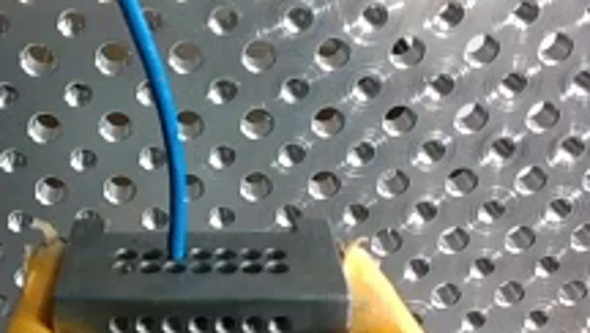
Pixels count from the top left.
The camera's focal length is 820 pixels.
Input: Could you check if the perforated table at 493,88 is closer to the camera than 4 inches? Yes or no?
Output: no
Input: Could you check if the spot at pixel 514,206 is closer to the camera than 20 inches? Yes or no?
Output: yes
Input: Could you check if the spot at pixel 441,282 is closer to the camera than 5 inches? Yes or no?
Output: no
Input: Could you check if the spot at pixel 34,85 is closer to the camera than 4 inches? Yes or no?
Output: no
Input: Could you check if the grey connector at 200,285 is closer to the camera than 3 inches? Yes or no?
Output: no
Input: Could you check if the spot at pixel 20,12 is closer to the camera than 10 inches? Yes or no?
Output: yes
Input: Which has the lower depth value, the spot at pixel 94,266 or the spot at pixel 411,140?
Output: the spot at pixel 94,266
